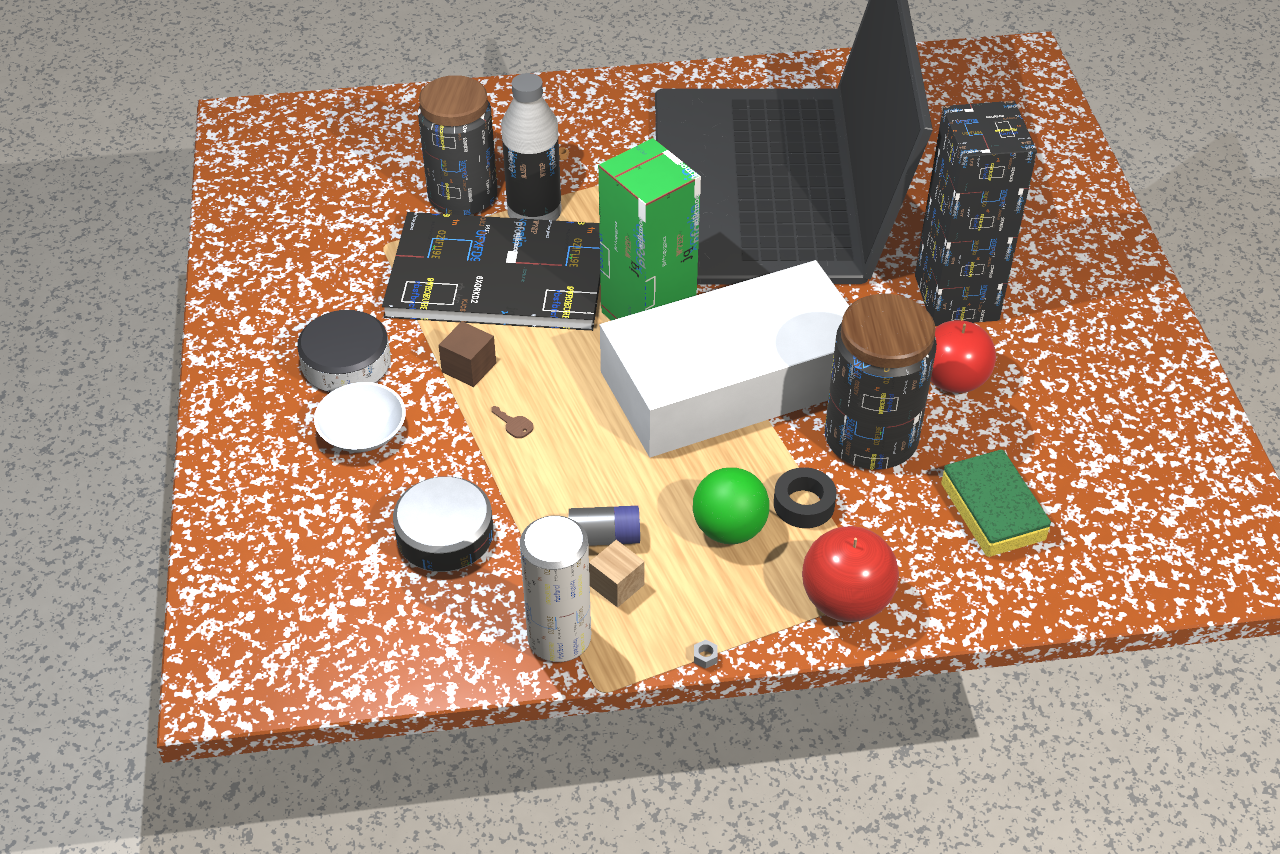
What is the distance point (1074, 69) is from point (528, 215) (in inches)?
69.87

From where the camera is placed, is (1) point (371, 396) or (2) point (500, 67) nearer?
(1) point (371, 396)

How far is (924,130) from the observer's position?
5.098 ft

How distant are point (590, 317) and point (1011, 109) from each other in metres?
0.440

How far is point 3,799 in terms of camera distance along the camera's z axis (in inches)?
84.64

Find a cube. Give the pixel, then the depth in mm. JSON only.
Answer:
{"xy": [467, 354], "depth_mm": 1580}

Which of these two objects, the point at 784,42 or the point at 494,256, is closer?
the point at 494,256

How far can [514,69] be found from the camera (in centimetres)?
318.1

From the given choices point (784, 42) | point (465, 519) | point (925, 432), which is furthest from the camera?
point (784, 42)

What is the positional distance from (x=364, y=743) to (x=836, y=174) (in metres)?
0.976

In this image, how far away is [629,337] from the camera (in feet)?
5.105

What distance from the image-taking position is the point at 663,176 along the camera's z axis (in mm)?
1521

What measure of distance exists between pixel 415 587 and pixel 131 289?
4.992 feet

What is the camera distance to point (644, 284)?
1569 mm

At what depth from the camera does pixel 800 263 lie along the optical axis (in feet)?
5.584

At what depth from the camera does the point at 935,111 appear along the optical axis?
1889 millimetres

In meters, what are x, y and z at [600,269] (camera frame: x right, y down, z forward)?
(-0.038, -0.151, 1.628)

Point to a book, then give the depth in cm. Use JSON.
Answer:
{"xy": [496, 271], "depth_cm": 168.8}

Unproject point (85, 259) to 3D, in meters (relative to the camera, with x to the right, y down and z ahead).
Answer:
(-0.926, -0.280, 2.827)
